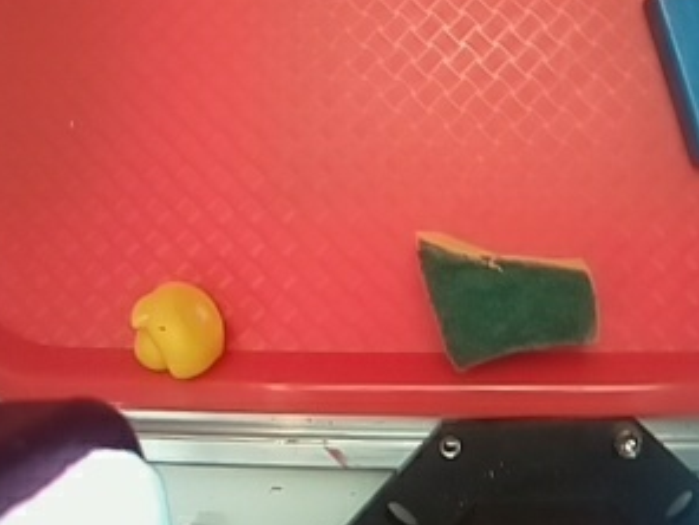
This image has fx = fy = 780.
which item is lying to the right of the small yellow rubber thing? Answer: a green scouring sponge
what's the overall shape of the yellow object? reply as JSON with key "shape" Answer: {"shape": "rounded"}
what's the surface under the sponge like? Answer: red textured plastic tray
What's the range from the camera to the spot at x=610, y=46? Answer: Roughly 27.2 centimetres.
